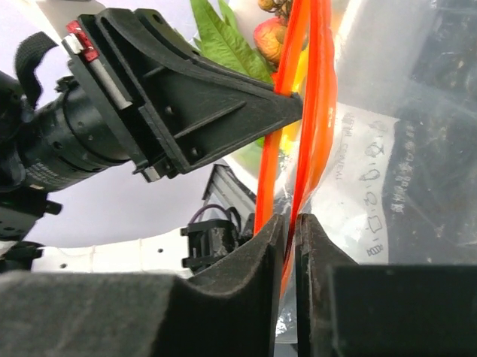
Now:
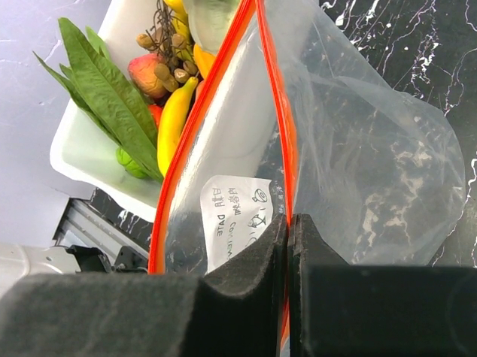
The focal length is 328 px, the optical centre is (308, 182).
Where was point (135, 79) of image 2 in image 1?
[259, 46]
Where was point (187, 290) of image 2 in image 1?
on the gripper
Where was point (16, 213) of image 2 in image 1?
hidden
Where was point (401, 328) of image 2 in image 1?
on the gripper
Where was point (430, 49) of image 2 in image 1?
out of view
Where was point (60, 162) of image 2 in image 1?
hidden
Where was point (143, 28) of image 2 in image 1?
out of view
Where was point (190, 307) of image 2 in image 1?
on the gripper
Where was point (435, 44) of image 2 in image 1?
out of view
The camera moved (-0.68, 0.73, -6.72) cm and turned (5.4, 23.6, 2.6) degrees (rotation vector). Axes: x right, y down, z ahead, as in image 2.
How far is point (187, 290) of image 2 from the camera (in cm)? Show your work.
In image 1: it moves with the camera, so can't triangulate
Depth by eye ≈ 3.8 cm
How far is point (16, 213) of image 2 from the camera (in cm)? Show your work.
In image 1: hidden, so can't triangulate
Depth by eye ≈ 62.6 cm
